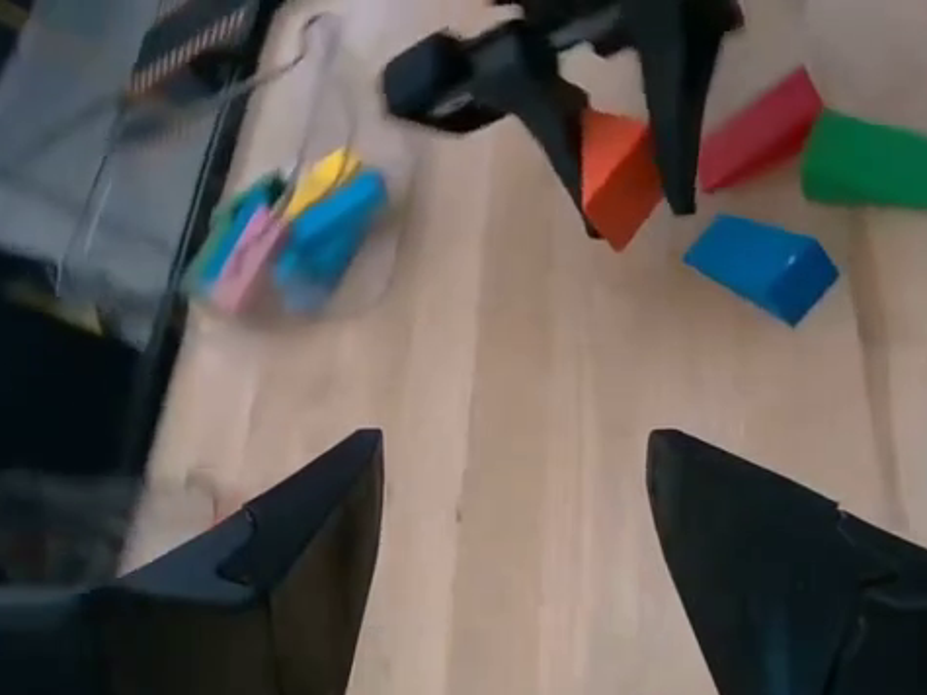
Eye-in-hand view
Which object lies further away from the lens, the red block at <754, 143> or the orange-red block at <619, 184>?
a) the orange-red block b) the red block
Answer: b) the red block
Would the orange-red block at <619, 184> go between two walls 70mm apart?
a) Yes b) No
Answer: a) Yes
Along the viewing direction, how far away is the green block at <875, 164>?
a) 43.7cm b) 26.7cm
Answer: b) 26.7cm
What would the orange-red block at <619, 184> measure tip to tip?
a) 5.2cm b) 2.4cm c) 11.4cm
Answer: a) 5.2cm
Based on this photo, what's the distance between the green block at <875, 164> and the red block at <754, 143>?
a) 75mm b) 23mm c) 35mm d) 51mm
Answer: d) 51mm
